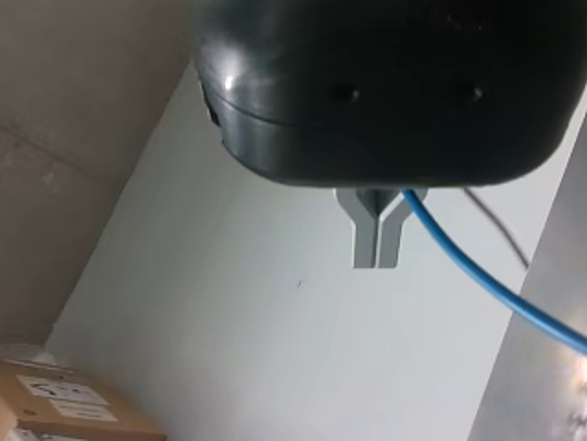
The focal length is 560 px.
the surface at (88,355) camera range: 6.5 ft
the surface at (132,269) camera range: 6.7 ft
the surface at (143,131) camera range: 7.9 ft
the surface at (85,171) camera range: 7.4 ft
